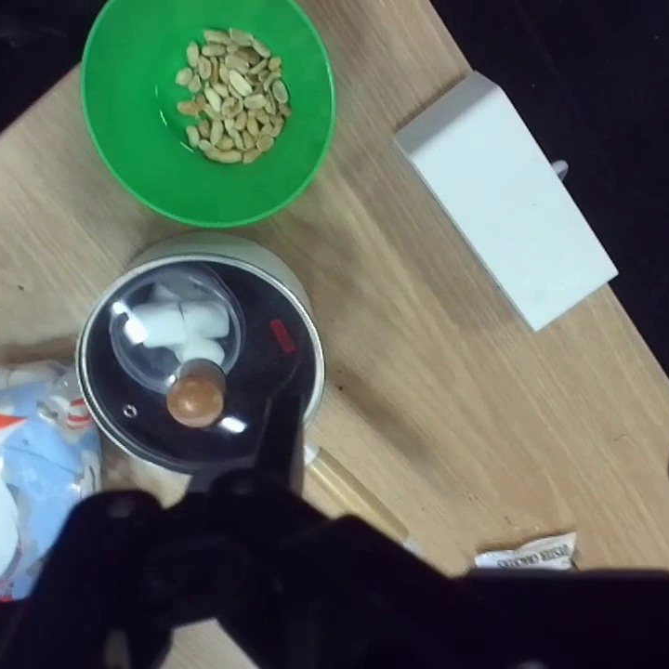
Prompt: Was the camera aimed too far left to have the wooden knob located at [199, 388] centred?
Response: No

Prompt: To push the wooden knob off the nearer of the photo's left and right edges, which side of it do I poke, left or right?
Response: Right

